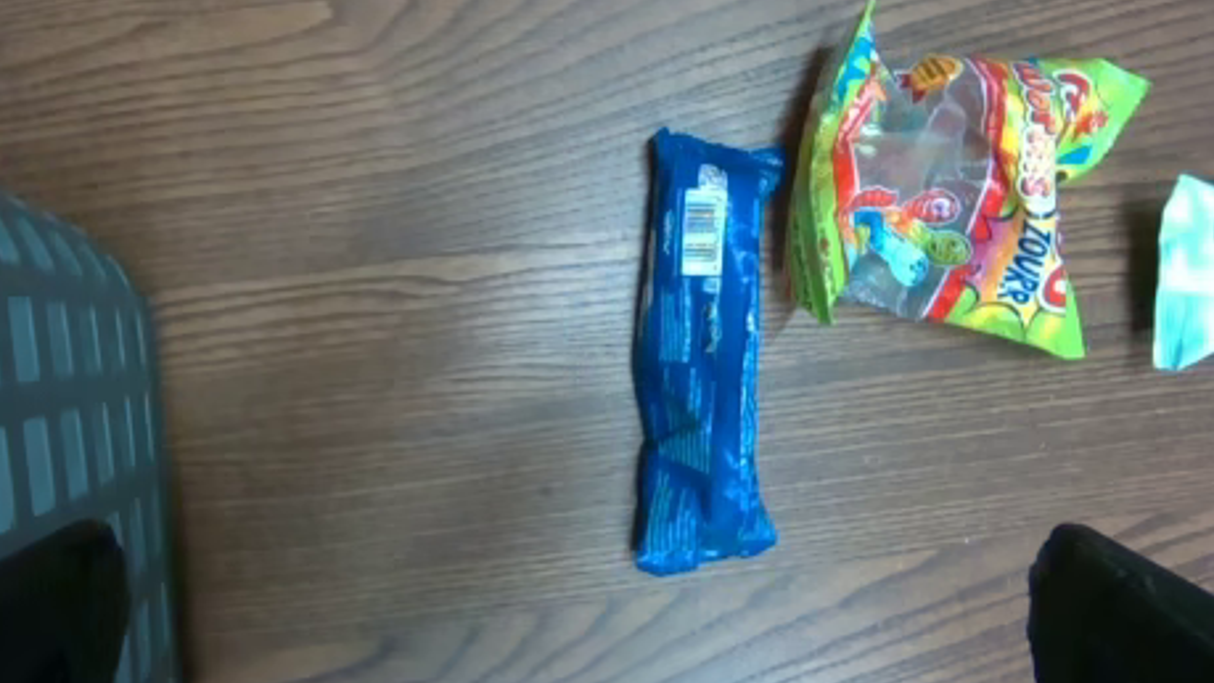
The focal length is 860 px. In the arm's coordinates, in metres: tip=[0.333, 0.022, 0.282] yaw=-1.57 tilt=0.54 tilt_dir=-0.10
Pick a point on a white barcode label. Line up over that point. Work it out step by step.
White barcode label: pixel (702, 199)
Where the gripper would land: (523, 397)
Error right in the image ≈ 0.073 m
Error up in the image ≈ 0.085 m
Image right, in the arm's axes = (cos(yaw), sin(yaw)) = (cos(-1.57), sin(-1.57)) = (0.001, -1.000)
Image up, in the arm's axes = (-sin(yaw), cos(yaw)) = (1.000, 0.001)
Move = error right × image right + error up × image up = 0.073 × (0.001, -1.000) + 0.085 × (1.000, 0.001) = (0.085, -0.073) m
New position = tip + move = (0.333, 0.022) + (0.085, -0.073) = (0.418, -0.051) m
Distance to move = √(0.085² + (-0.073)²) = 0.112 m
Lined up to begin with (within 0.02 m)? 0.112 ≥ 0.02, so no
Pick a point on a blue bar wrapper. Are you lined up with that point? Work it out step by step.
Blue bar wrapper: pixel (702, 520)
Where the gripper would land: (523, 397)
Error right in the image ≈ 0.074 m
Error up in the image ≈ -0.047 m
Image right, in the arm's axes = (cos(yaw), sin(yaw)) = (cos(-1.57), sin(-1.57)) = (0.001, -1.000)
Image up, in the arm's axes = (-sin(yaw), cos(yaw)) = (1.000, 0.001)
Move = error right × image right + error up × image up = 0.074 × (0.001, -1.000) + (-0.047) × (1.000, 0.001) = (-0.047, -0.074) m
New position = tip + move = (0.333, 0.022) + (-0.047, -0.074) = (0.286, -0.052) m
Distance to move = √((-0.047)² + (-0.074)²) = 0.088 m
Lined up (within 0.02 m)? 0.088 ≥ 0.02, so no
